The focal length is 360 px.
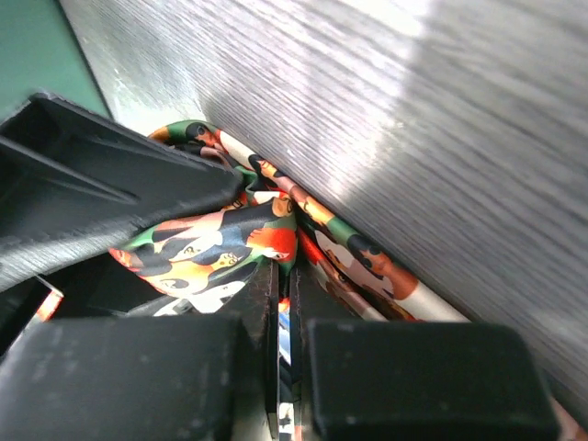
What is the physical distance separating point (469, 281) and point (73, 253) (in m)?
0.116

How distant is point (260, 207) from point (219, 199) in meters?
0.016

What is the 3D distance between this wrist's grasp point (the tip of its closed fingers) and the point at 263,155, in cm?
5.0

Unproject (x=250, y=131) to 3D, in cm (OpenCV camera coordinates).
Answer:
(-1.4, -2.8, 11.5)

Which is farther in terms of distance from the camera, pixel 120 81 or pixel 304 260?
pixel 120 81

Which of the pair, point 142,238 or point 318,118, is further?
point 142,238

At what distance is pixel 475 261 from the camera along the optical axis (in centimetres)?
7.1

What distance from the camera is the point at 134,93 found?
210 millimetres

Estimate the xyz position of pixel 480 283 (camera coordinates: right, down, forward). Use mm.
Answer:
(38, 13, 74)

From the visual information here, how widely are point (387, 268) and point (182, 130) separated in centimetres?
9.5

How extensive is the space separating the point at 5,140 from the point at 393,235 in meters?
0.125

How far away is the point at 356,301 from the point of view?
105mm

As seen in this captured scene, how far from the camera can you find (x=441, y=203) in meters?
0.067

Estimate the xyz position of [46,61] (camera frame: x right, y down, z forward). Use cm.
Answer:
(-15.3, -9.8, 21.9)

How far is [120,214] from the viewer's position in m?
0.117

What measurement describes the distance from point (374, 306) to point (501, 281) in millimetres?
43

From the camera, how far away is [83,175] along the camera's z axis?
0.401ft

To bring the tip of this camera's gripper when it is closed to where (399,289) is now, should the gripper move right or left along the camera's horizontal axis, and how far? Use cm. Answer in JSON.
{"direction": "right", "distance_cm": 2.9}

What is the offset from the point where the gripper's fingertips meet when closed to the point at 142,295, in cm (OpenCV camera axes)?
(-6.5, 1.5, 1.0)

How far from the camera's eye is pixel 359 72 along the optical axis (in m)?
0.061

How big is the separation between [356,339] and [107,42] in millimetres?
199

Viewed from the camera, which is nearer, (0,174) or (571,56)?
(571,56)

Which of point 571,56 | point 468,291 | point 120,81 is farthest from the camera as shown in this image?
point 120,81

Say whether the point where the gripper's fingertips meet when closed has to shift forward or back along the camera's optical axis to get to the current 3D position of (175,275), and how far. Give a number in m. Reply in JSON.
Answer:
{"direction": "back", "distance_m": 0.021}

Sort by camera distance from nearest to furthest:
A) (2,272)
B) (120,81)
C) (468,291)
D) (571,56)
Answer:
(571,56) < (468,291) < (2,272) < (120,81)

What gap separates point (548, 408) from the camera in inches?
1.19

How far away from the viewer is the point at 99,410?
0.030 m
